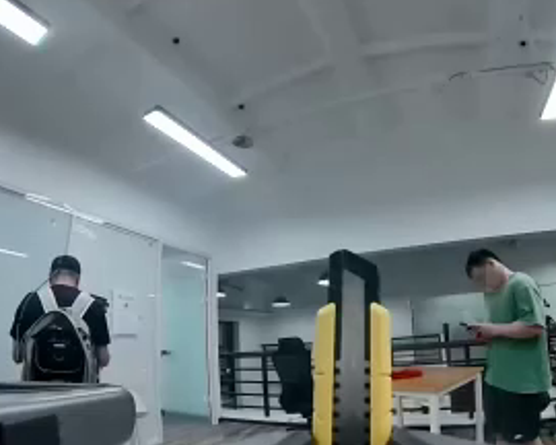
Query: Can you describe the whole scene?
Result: A person with a backpack stands facing away near glass panels on the left, while a person in a green shirt on the right looks down at something in their hands. Between them are a dark chair, a table with a wooden-looking top and dark railings. A yellow and black upright object stands in the foreground under a white ceiling with bright strip lights.
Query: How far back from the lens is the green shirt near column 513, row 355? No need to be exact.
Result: 4 feet.
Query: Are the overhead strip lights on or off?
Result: They are on.
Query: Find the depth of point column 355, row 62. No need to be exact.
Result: 10 feet.
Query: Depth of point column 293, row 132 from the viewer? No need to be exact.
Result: 13 feet.
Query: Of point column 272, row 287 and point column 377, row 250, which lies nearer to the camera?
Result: Point column 377, row 250.
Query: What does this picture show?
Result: It shows an indoor space with two people standing in it, seen from behind a yellow and black upright device.
